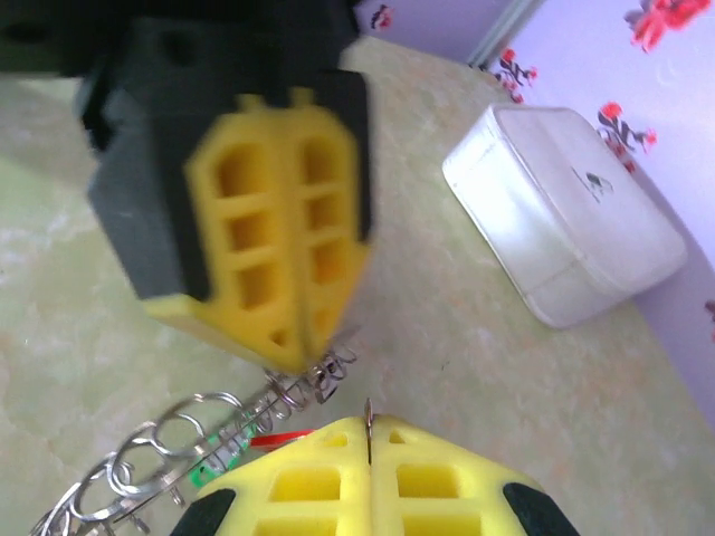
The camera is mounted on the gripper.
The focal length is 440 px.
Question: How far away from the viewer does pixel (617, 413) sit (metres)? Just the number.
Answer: 0.459

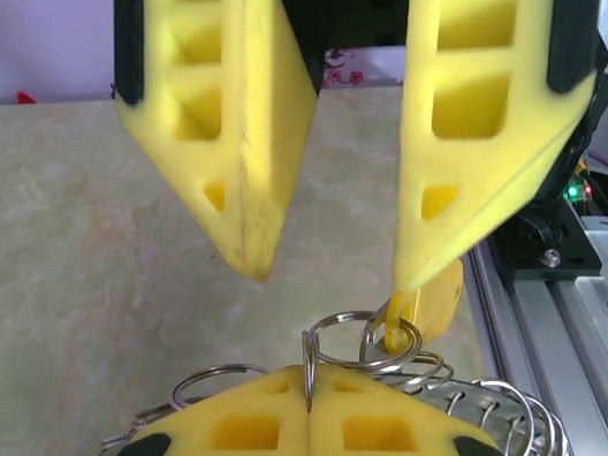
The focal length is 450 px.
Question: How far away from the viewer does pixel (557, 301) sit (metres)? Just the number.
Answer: 0.314

